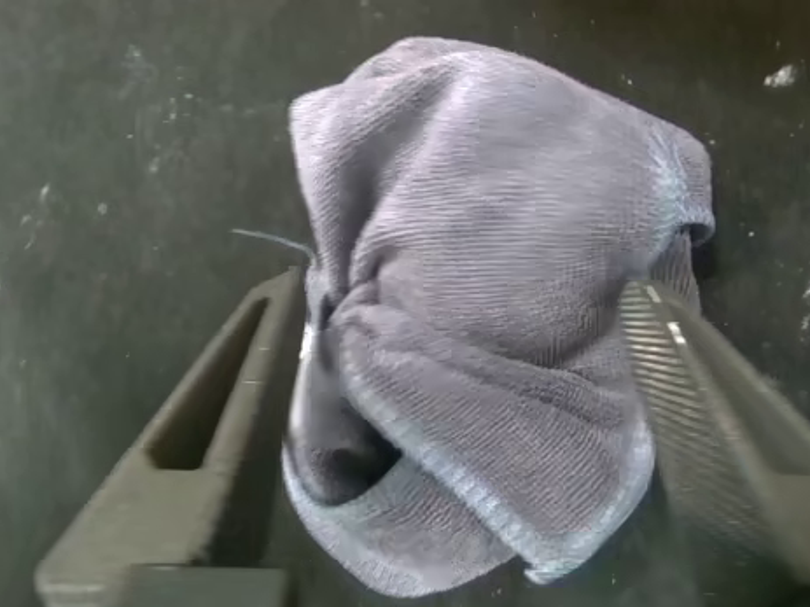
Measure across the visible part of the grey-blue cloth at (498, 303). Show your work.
Physical size ≈ 12.1 cm
Edges: (493, 567), (504, 53)
Apparent size = √((504 − 493)² + (567 − 53)²) = 514 px
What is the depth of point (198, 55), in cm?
24.4
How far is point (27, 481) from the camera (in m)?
0.291
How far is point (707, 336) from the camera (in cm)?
10.2
